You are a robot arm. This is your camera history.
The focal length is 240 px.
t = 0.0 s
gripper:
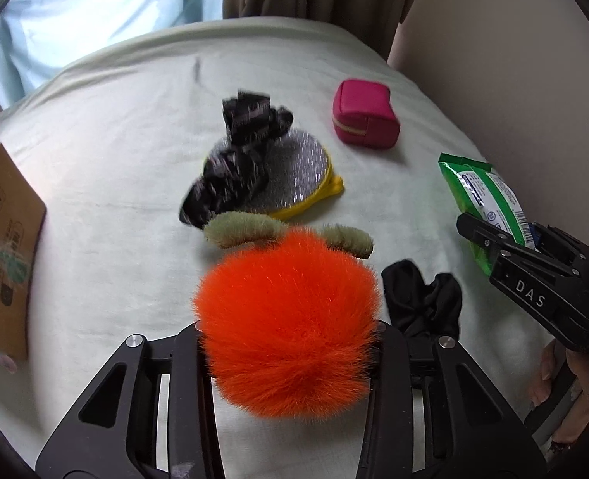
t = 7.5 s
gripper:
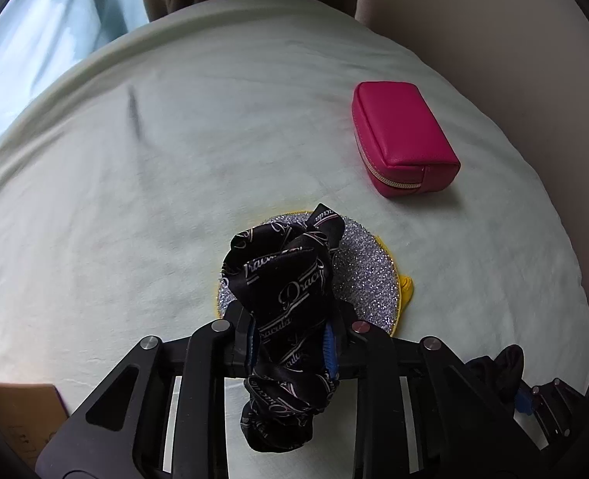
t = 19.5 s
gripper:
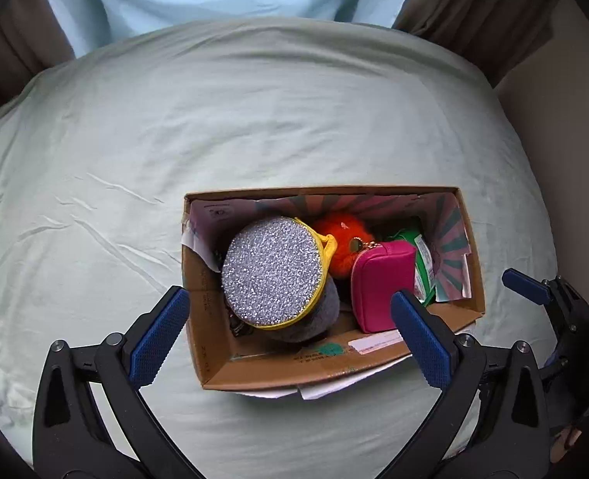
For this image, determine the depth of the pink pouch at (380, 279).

22.0 centimetres

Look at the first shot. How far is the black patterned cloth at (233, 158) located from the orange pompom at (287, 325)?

12.8 centimetres

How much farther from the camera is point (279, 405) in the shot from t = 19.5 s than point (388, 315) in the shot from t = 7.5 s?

12.4 centimetres

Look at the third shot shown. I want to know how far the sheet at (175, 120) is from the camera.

34.4 centimetres

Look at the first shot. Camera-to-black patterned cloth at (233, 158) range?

15.5 centimetres

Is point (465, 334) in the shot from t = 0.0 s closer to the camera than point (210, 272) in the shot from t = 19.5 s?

yes

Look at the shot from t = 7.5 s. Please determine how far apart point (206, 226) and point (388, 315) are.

12.9 centimetres

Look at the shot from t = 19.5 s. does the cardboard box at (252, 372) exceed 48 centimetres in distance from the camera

no

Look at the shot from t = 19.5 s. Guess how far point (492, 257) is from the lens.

36.5 centimetres

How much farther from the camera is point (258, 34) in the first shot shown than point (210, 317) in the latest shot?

18.5 centimetres

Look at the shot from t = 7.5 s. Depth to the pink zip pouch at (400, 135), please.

13.9 centimetres

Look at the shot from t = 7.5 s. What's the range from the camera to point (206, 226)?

15.1 centimetres

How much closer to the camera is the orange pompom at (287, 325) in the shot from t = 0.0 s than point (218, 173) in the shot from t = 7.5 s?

10.4 centimetres

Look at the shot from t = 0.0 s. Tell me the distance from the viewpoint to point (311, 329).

6.4 centimetres

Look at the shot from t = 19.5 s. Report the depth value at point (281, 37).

41.0 centimetres

